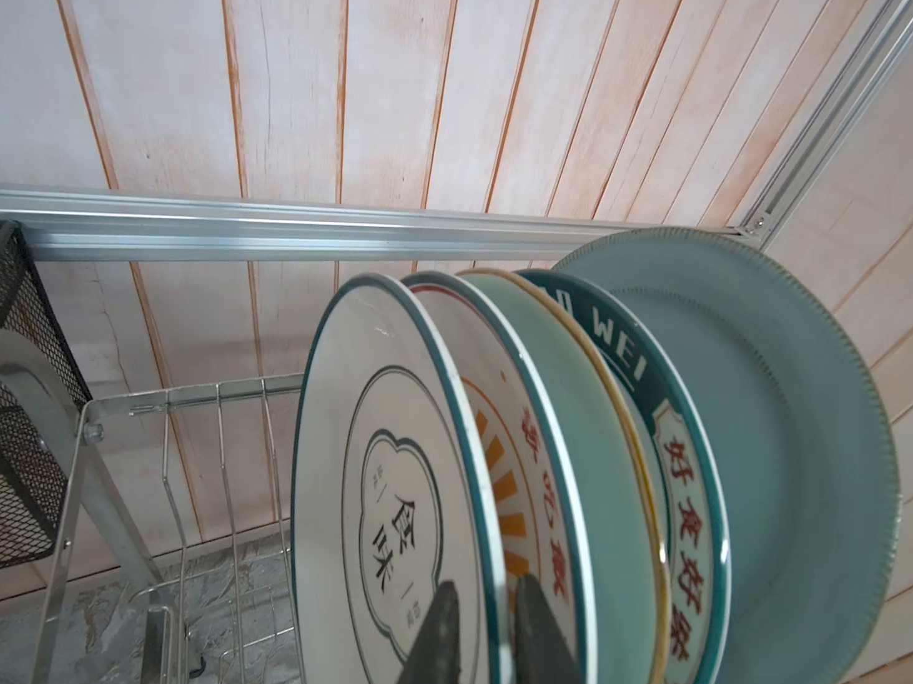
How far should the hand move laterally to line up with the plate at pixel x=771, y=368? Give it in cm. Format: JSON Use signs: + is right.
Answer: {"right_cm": 11.9}
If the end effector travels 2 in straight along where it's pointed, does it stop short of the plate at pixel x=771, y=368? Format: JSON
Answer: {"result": true}
